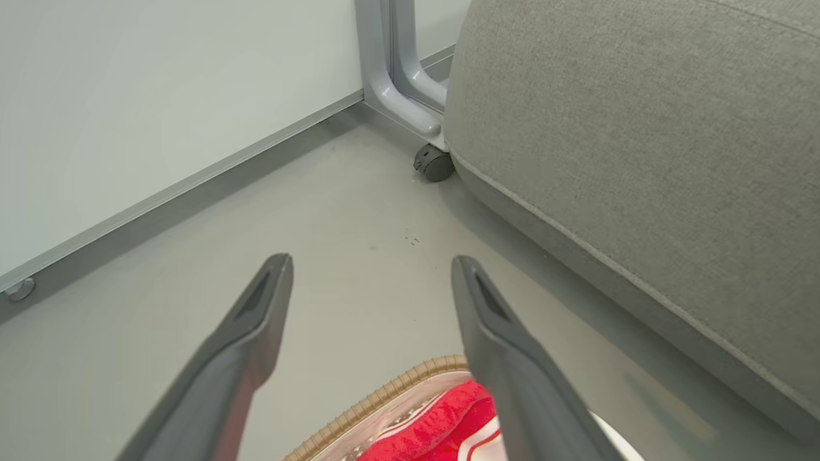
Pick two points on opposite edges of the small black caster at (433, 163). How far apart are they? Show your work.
Real size ≈ 6.1 cm
Edge pixels: (419, 149), (448, 177)
Apparent size = sqrt((448 - 419)^2 + (177 - 149)^2) = 40 px
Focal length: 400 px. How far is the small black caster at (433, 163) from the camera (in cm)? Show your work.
Distance from the camera = focal length * real size / apparent size = 400 * 6.1 / 40 = 61.0 cm
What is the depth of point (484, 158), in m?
0.438
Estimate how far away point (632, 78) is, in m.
0.278
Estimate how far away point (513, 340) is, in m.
0.078
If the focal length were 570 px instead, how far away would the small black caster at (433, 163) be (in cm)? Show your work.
Distance from the camera = focal length * real size / apparent size = 570 * 6.1 / 40 = 86.9 cm
